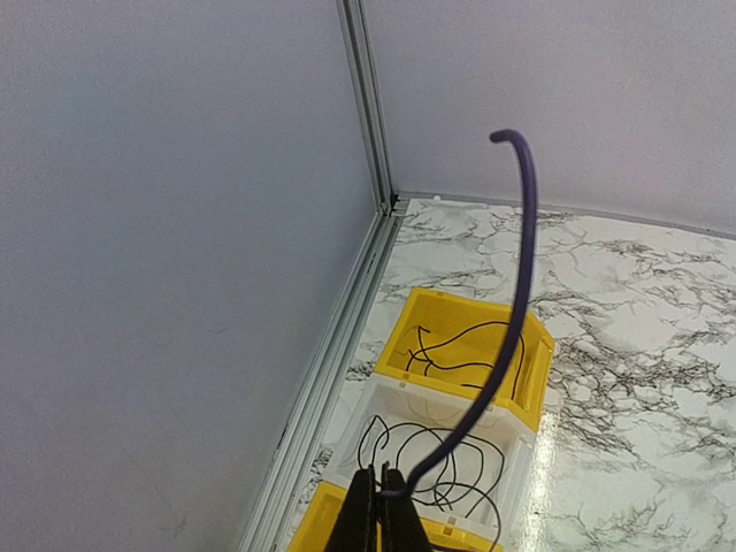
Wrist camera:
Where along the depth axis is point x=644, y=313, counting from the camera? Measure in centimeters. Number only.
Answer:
45.8
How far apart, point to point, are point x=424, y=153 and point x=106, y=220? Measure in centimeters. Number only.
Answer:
54.2
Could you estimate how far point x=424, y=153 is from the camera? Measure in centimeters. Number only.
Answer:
65.1
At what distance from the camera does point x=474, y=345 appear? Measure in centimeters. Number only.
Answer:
45.3
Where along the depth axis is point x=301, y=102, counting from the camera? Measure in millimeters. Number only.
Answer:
432
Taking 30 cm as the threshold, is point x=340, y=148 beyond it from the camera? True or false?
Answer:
True.
